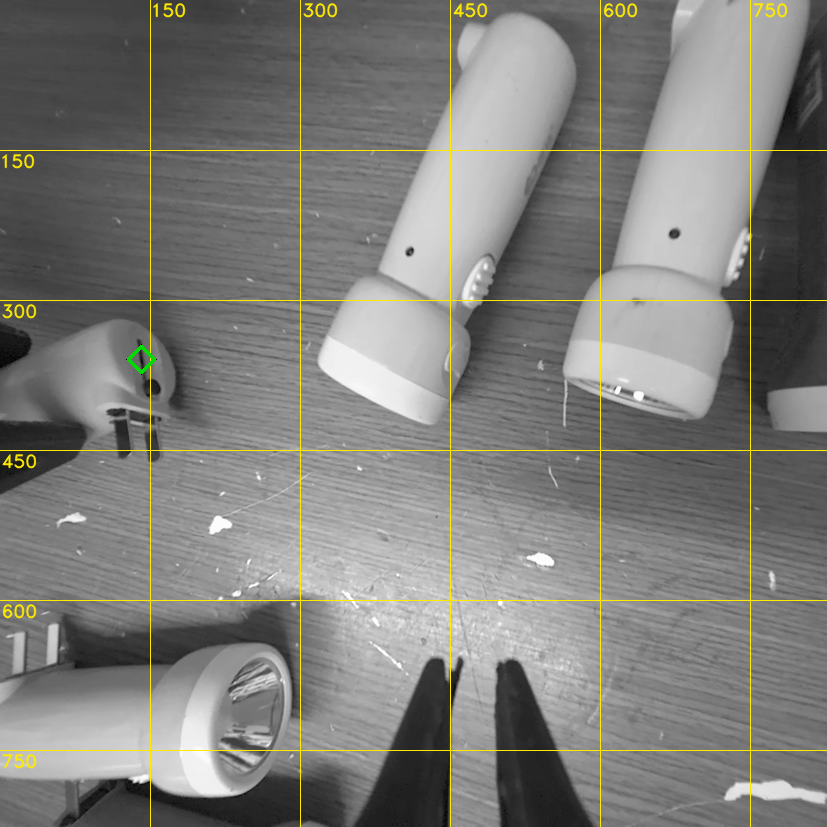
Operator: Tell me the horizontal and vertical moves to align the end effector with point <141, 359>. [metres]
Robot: left by 0.132 m, up by 0.027 m
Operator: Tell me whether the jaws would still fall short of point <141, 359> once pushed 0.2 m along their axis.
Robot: no
